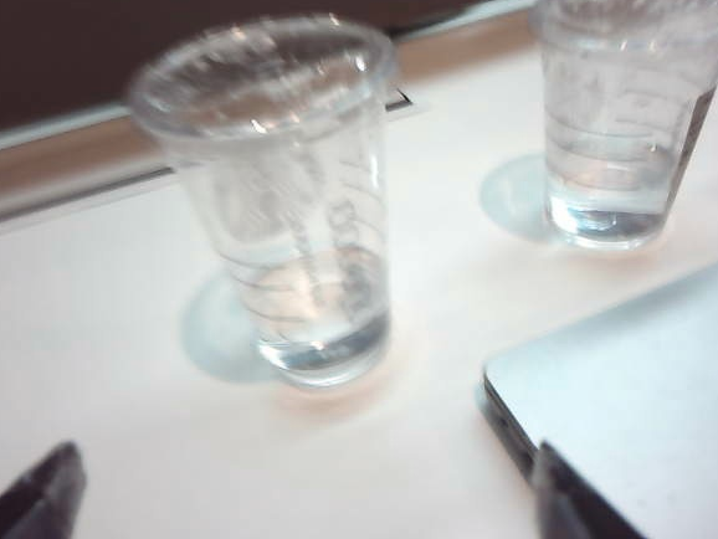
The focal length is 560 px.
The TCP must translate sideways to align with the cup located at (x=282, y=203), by 1.8 centimetres left.
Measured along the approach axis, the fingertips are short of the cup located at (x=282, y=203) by 11.2 centimetres.
